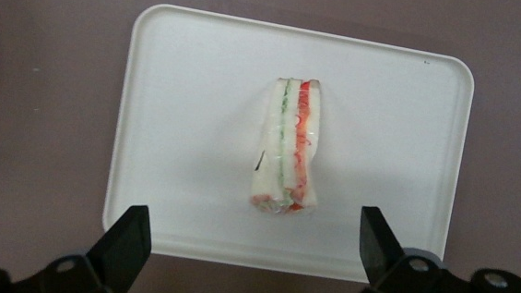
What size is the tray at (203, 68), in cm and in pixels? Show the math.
Physical size ~ 38.2 cm
Edges: (118, 121), (456, 180)
Size in pixels = sqrt((456 - 118)**2 + (180 - 121)**2) = 343 px
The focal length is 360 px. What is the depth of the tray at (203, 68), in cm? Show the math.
Distance from the camera = focal length * physical size / size in pixels = 360 * 38.2 / 343 = 40.1 cm
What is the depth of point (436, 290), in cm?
9.6
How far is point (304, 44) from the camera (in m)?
0.392
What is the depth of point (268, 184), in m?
0.317
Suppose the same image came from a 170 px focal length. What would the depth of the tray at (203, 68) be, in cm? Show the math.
Distance from the camera = focal length * physical size / size in pixels = 170 * 38.2 / 343 = 18.9 cm
